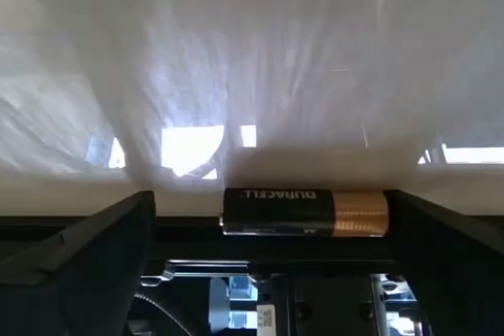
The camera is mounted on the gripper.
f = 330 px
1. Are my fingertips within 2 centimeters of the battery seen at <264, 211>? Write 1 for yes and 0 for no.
1
